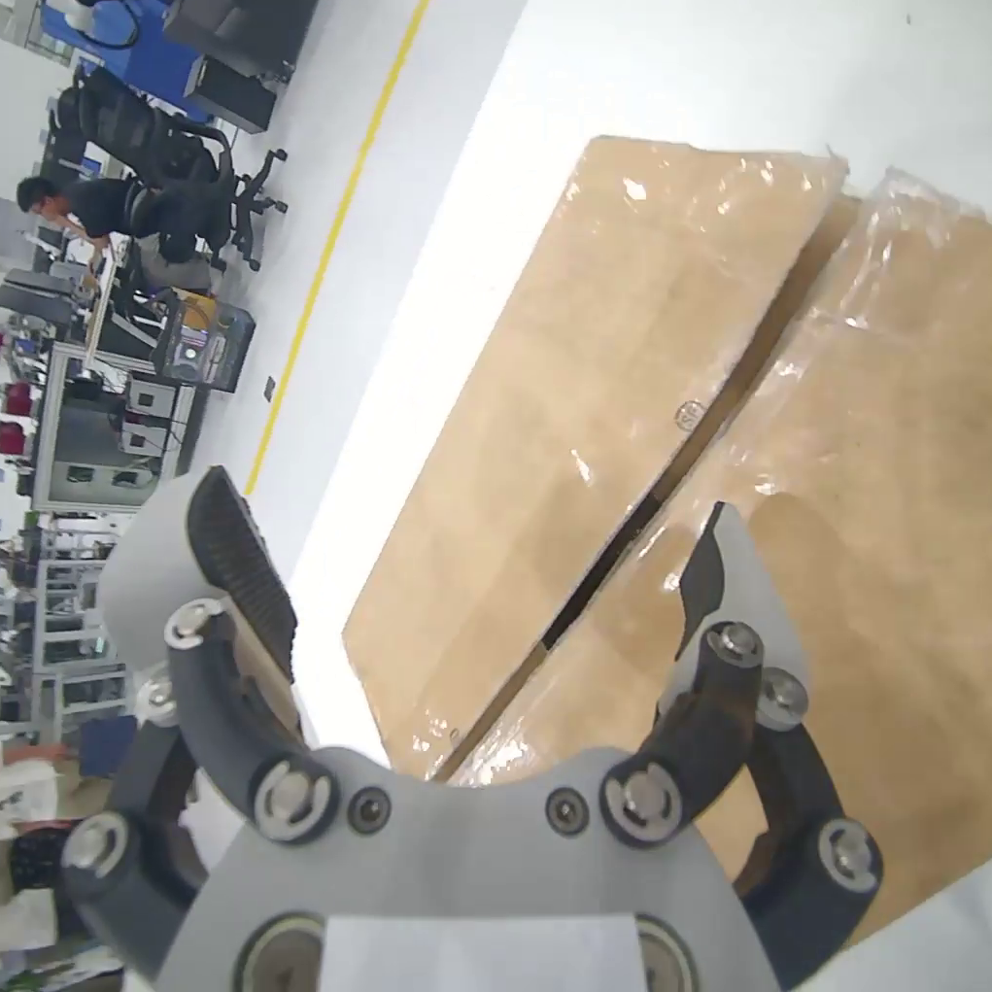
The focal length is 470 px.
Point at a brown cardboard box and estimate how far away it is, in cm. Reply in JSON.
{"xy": [657, 266], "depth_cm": 16.9}
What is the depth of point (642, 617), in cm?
16.2
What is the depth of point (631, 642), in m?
0.164
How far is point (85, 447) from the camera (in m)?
2.954
